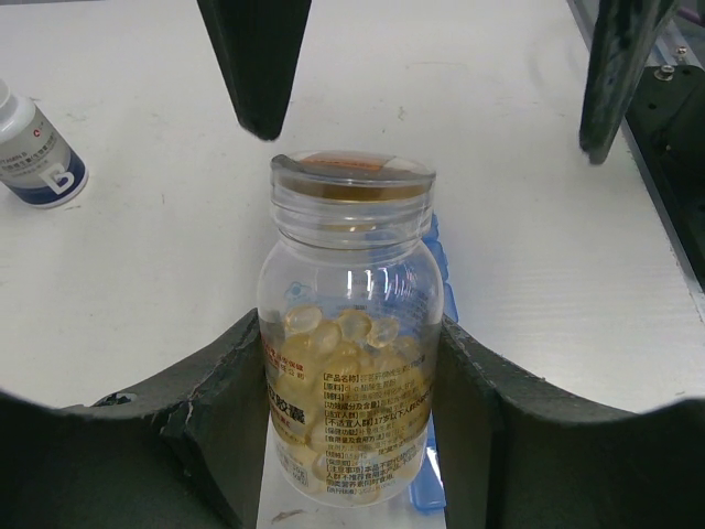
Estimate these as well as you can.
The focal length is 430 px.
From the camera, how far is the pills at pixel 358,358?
roughly 4.1 in
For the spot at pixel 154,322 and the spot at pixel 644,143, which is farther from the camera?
the spot at pixel 644,143
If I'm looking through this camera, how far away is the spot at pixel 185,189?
roughly 12.6 in
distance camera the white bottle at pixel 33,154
roughly 11.2 in
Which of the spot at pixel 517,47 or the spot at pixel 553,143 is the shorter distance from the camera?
the spot at pixel 553,143
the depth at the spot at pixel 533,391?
roughly 3.1 in
